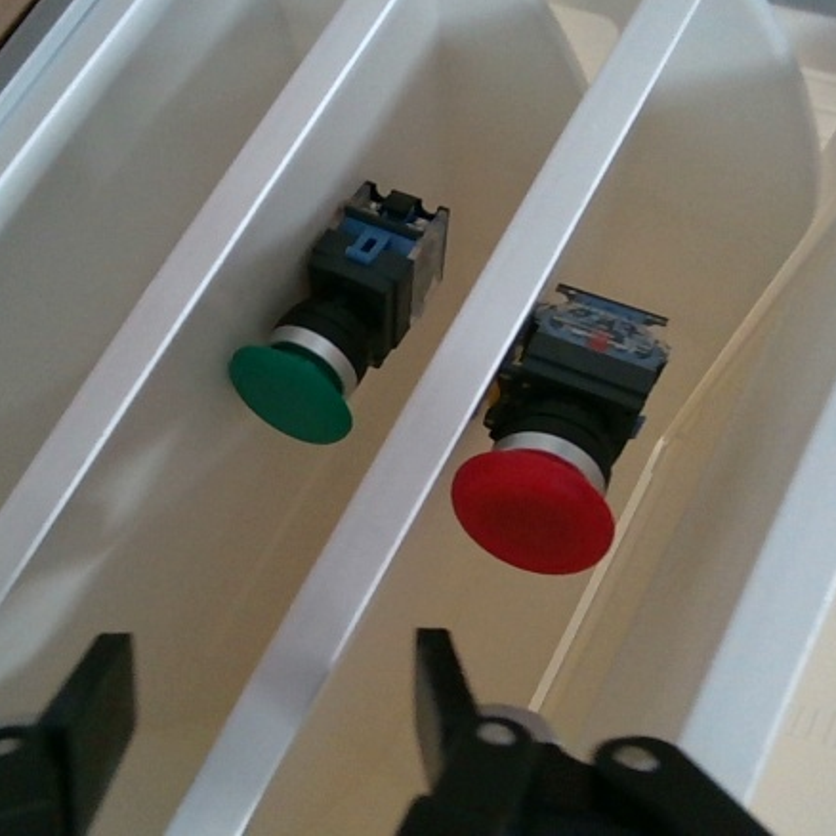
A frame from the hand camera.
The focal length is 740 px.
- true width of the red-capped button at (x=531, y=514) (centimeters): 3.7
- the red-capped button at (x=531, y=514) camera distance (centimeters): 17.7
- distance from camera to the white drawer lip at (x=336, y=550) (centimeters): 14.0
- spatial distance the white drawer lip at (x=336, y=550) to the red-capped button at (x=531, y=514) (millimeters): 60
